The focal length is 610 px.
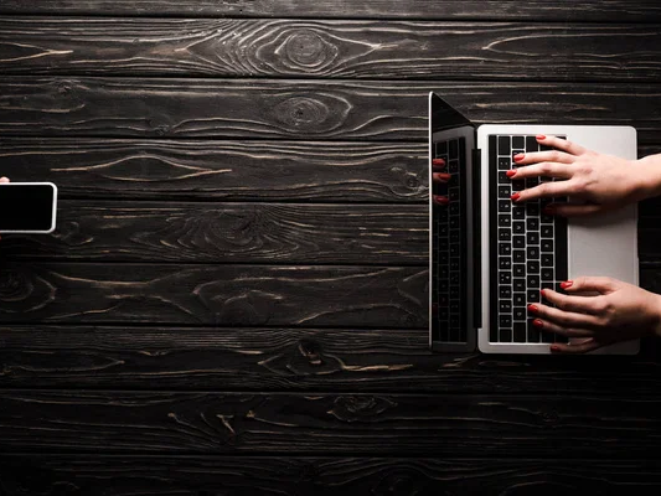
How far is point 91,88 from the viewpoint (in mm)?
1234

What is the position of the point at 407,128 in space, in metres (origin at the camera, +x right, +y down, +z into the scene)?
(0.16, -0.24, 1.25)

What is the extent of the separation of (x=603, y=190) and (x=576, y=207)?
0.19ft

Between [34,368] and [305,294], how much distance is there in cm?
55

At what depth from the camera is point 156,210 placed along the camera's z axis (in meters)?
1.22

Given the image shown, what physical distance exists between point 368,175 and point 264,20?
15.1 inches

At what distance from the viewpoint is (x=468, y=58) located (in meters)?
1.26

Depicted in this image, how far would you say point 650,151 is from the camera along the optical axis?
125 centimetres

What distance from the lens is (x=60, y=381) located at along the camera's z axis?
1192 millimetres

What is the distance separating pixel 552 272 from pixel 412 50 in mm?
523

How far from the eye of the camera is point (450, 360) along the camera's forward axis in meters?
1.21

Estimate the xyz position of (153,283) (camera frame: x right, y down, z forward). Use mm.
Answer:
(-353, 70, 1212)

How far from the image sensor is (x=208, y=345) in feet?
3.96

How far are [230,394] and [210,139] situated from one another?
0.51m

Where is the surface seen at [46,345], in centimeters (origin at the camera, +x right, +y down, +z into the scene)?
(-56, 19, 120)

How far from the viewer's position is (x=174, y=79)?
1243mm

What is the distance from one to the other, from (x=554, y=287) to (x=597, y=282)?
0.24ft

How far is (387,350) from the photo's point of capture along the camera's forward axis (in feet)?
3.99
